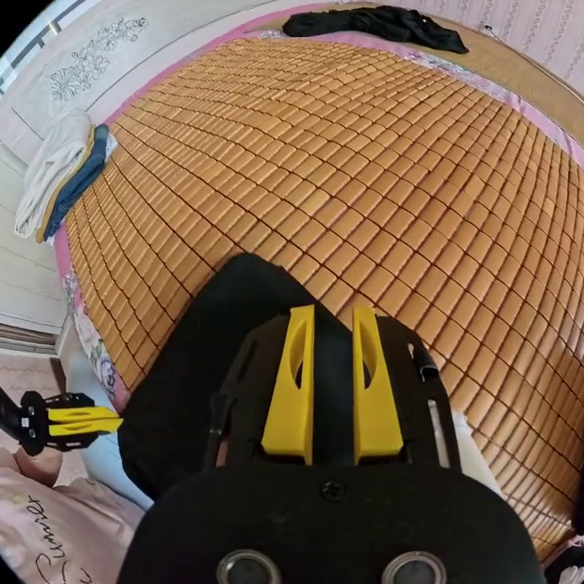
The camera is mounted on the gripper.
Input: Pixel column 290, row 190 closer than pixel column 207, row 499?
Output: No.
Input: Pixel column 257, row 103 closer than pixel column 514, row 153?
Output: No.
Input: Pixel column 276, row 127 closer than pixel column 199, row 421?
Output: No.
